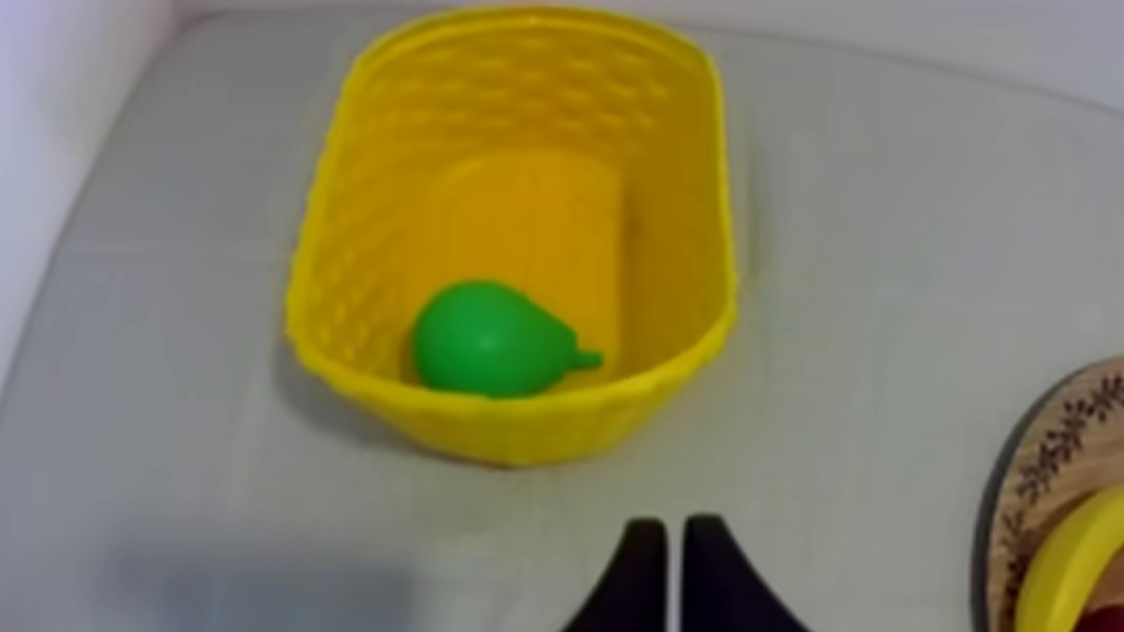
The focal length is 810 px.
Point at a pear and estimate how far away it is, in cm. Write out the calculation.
Pixel: (497, 345)
Edge pixels: (411, 338), (578, 338)
Apparent size = 578 - 411 = 167 px
Physical size ≈ 8.9 cm
Distance from the camera = focal length * physical size / apparent size = 810 * 8.9 / 167 = 43.2 cm
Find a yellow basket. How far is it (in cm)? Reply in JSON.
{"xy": [528, 428], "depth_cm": 33.2}
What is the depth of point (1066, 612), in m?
0.38
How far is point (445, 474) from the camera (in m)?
0.42
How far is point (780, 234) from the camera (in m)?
0.50
